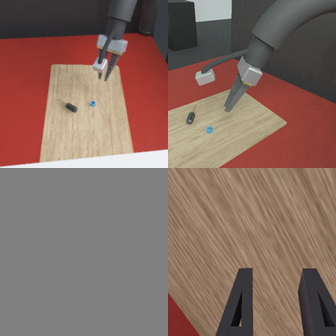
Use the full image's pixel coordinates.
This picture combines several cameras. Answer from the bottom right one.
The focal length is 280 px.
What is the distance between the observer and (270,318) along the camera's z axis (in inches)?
8.37

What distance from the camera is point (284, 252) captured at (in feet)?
0.637

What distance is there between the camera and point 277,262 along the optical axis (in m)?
0.197

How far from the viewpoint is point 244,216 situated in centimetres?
18.6

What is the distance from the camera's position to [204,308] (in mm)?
211

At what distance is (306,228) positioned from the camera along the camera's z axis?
188 mm
